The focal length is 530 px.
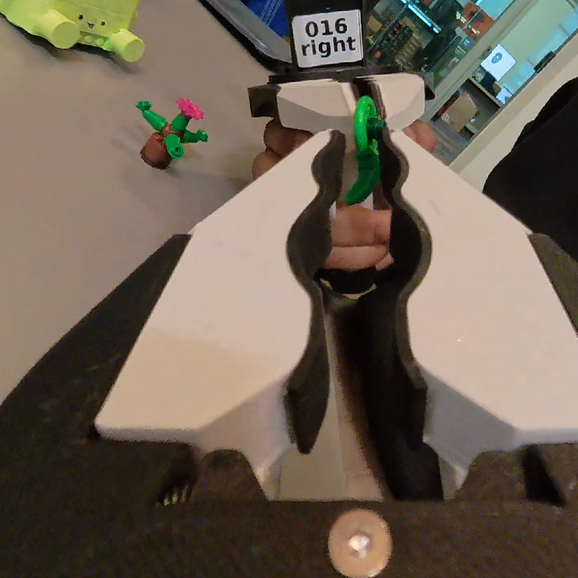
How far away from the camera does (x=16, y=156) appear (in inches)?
8.93

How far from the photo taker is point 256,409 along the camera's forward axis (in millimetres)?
72

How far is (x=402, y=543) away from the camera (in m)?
0.055

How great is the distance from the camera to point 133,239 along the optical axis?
238 mm

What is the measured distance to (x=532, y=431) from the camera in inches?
2.55

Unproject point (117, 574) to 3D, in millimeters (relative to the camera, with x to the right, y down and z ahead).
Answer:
(-15, 25, 57)

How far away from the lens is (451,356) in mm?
74

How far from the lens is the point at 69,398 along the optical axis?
3.00 inches

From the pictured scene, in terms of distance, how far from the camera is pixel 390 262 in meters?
0.318

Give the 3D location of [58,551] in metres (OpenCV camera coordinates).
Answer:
(-0.022, 0.025, 0.063)

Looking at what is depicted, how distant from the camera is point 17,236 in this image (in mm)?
201
